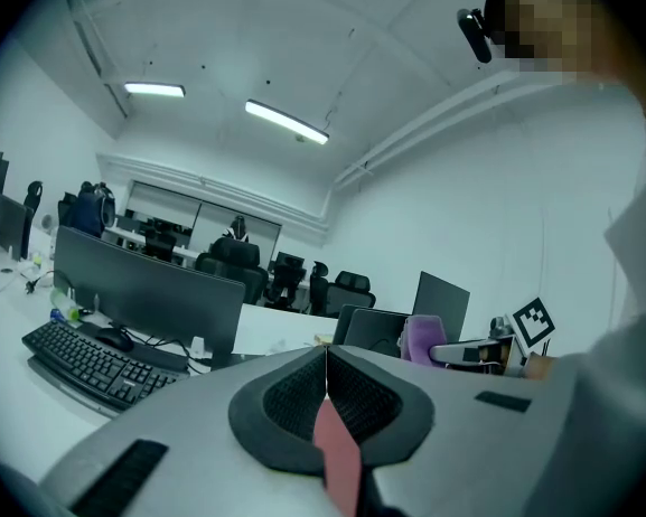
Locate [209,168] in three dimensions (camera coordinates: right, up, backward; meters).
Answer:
(-2.199, 1.771, -2.743)

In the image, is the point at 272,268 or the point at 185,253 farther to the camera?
the point at 272,268

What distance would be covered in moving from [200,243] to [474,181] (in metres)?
4.302

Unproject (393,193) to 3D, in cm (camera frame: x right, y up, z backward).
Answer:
(99.0, 93.1, -220.5)

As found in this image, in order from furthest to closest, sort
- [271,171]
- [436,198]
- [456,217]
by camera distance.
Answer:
[271,171], [436,198], [456,217]

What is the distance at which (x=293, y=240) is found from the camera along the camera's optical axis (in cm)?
363.5

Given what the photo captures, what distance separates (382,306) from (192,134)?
15.141 ft

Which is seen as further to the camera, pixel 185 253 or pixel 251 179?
pixel 251 179

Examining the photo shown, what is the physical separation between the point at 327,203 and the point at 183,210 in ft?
9.823

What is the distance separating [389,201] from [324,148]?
1.736m

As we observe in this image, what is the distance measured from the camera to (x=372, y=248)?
2.310 meters

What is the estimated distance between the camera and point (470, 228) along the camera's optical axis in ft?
3.754

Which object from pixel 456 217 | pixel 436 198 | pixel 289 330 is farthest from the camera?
pixel 436 198

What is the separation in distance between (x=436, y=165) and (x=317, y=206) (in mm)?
2390

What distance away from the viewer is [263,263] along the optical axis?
3510 millimetres

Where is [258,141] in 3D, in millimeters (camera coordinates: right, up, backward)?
(-1352, 2448, -3026)

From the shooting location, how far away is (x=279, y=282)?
8.915 ft

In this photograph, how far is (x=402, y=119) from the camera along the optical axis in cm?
189.1

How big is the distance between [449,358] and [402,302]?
5.242ft

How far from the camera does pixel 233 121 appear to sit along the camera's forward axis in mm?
2492

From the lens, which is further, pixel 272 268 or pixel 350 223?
pixel 272 268

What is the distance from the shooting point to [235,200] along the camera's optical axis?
3.088m

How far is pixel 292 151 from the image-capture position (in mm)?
3174
